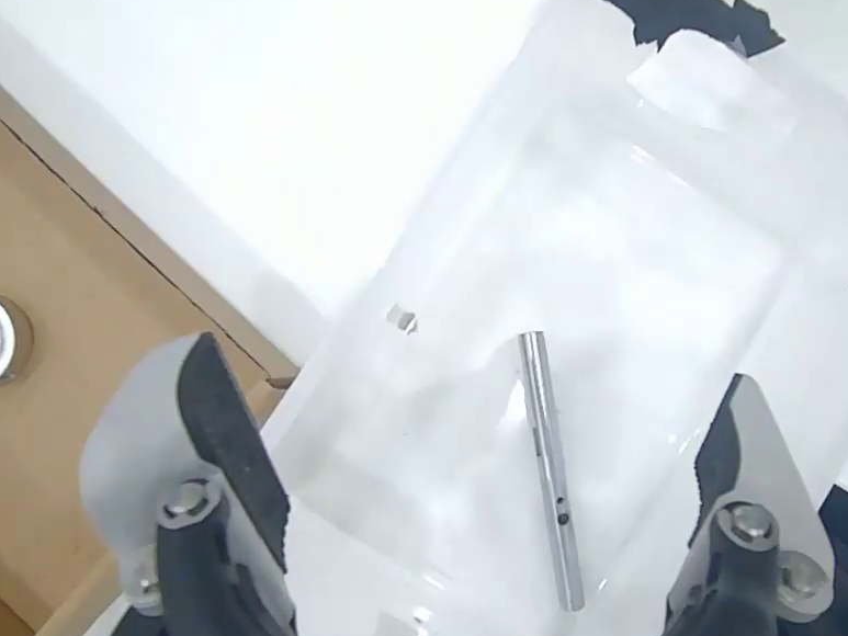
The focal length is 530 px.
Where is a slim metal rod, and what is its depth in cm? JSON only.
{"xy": [535, 371], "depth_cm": 29.5}
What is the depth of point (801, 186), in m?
0.300
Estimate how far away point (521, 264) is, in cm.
29.9
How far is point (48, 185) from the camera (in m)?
0.287
